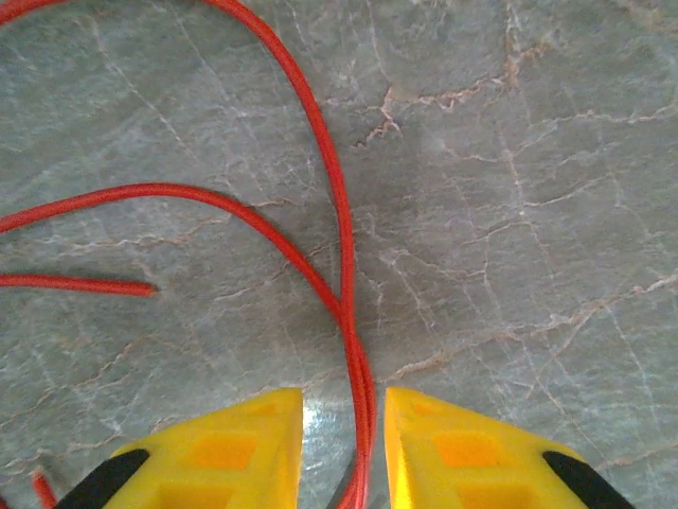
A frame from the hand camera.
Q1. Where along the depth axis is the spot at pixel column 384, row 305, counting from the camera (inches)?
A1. Approximately 4 in

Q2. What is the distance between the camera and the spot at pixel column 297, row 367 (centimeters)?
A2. Approximately 12 cm

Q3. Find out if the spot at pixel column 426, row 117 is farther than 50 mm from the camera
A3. Yep

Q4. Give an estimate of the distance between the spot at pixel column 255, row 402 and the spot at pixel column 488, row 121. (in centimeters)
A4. Approximately 8 cm

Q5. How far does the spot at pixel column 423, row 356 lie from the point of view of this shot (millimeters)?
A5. Approximately 114 mm

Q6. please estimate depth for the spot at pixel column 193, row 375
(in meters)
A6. Approximately 0.12 m

